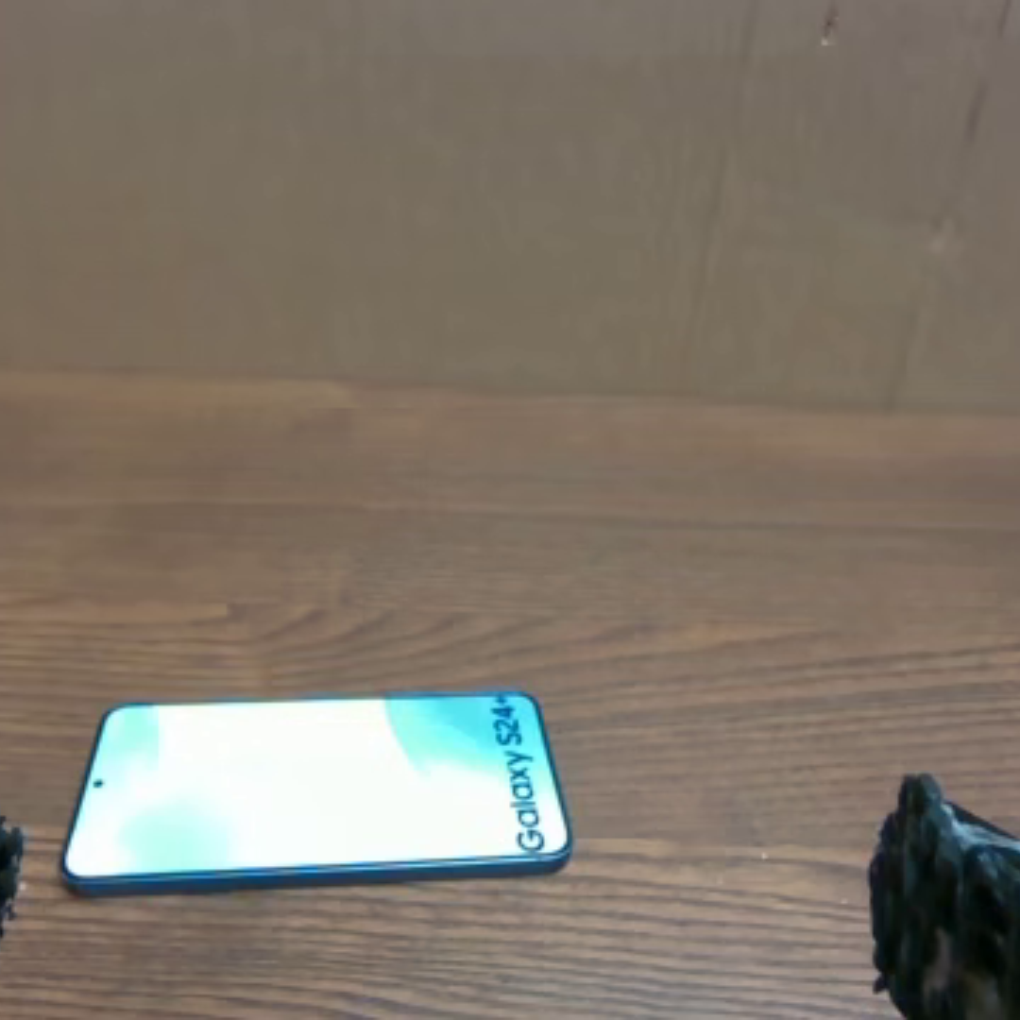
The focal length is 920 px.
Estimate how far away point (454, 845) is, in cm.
28.6
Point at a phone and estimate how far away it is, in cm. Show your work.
Position in the image: (247, 794)
Edge pixels: (81, 800), (559, 784)
Size in pixels = sqrt((559 - 81)**2 + (800 - 784)**2) = 478 px
Actual size ~ 15.5 cm
Distance from the camera = focal length * actual size / size in pixels = 920 * 15.5 / 478 = 29.8 cm
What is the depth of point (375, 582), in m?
0.420
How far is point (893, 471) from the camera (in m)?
0.542
